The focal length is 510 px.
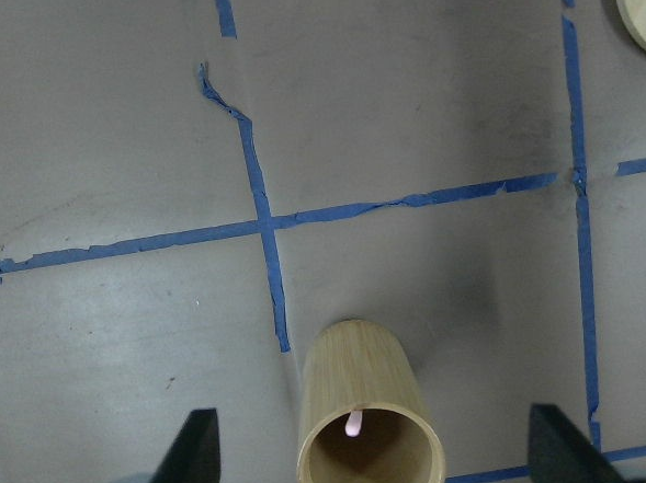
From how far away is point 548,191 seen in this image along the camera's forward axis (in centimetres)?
37.0

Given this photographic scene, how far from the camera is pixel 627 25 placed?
1.115ft

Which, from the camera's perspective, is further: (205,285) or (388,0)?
(205,285)

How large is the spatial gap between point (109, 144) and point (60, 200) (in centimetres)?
5.6

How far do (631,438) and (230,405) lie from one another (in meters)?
0.330

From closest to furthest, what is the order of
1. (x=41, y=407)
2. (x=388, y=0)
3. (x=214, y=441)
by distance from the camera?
(x=214, y=441) → (x=388, y=0) → (x=41, y=407)

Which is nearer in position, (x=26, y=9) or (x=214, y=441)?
(x=214, y=441)

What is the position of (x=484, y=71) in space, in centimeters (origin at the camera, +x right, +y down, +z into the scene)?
(11.4, -12.0, 35.2)

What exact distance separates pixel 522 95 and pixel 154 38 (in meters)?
0.261

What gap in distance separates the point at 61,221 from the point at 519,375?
0.368m

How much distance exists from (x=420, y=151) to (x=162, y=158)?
7.29 inches

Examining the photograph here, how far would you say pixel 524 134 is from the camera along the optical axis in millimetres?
361

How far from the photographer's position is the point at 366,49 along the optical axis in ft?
1.144

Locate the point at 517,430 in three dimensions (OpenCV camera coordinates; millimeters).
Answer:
(158, 155, 411)

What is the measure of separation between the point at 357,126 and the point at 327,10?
0.081m

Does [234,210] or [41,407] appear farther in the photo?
[41,407]

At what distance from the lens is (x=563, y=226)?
1.232 feet

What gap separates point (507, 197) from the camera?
14.61 inches

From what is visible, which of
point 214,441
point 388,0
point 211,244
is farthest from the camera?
point 211,244

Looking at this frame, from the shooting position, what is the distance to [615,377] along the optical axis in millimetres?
402

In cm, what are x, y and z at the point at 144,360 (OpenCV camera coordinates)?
(-13.8, 9.2, 39.8)

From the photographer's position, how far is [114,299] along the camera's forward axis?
0.387 metres

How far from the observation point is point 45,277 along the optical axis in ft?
1.259
